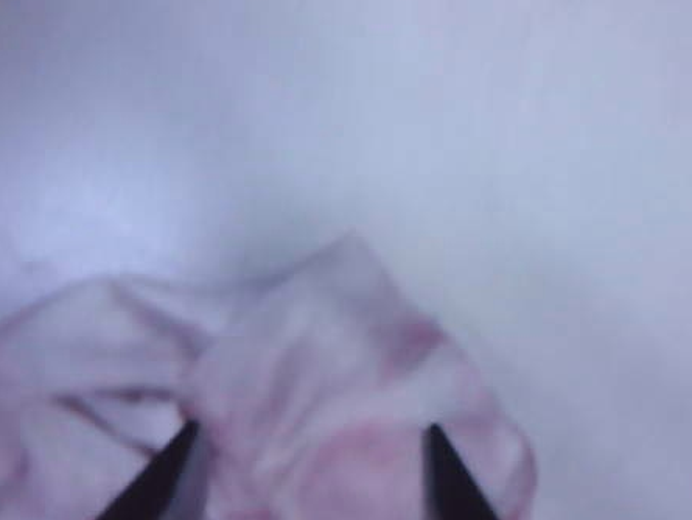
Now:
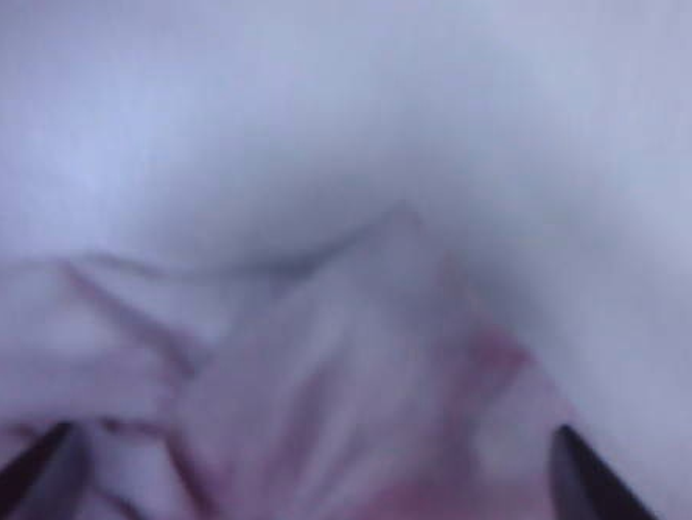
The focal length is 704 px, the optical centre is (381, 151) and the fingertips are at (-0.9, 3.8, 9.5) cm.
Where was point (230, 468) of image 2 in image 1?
[229, 424]
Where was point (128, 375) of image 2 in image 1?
[154, 357]
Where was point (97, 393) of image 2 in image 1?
[133, 370]
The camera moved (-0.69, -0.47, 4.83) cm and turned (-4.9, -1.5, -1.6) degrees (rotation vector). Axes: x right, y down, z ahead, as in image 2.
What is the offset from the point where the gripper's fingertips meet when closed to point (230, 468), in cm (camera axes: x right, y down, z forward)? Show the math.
Same point in image 1: (229, 424)
Lens distortion: small
Corrected for the turn = (229, 424) rotated by (4.9, 1.5, 1.6) degrees = (246, 352)
Disparity in y = 352 - 468 = -116 px
Pixels from centre = 352 - 151 = 201 px
Depth = (focal length · move down - pixels from centre · move ahead) / disparity = (704 · (-0.47) - 201 · 4.83) / (-116) = (-330.88 - 970.83) / (-116) = -1301.71 / (-116) = 11.2 cm
Right of the camera = (x - centre x) · depth / focal length = (230 - 381) · 11.2 / 704 = -2.4 cm
Down from the camera = (y - centre y) · depth / focal length = (468 - 151) · 11.2 / 704 = 5.0 cm
From the fingertips = (right, down, depth) - fingertips = (-2.4, 5.0, 11.2) - (-0.9, 3.8, 9.5) = (-1.5, 1.2, 1.7) cm
Is that point where the fingertips would close? no
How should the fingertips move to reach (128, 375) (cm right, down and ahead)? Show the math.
Same point in image 1: (154, 357)
Lens distortion: small
Corrected for the turn = (154, 357) rotated by (4.9, 1.5, 1.6) degrees = (174, 286)
Disparity in y = 286 - 375 = -89 px
Pixels from centre = 286 - 151 = 135 px
Depth = (focal length · move down - pixels from centre · move ahead) / disparity = (704 · (-0.47) - 135 · 4.83) / (-89) = (-330.88 - 652.05) / (-89) = -982.93 / (-89) = 11.0 cm
Right of the camera = (x - centre x) · depth / focal length = (128 - 381) · 11.0 / 704 = -4.0 cm
Down from the camera = (y - centre y) · depth / focal length = (375 - 151) · 11.0 / 704 = 3.5 cm
From the fingertips = (right, down, depth) - fingertips = (-4.0, 3.5, 11.0) - (-0.9, 3.8, 9.5) = (-3.1, -0.3, 1.5) cm
Is that point where the fingertips would close? maybe
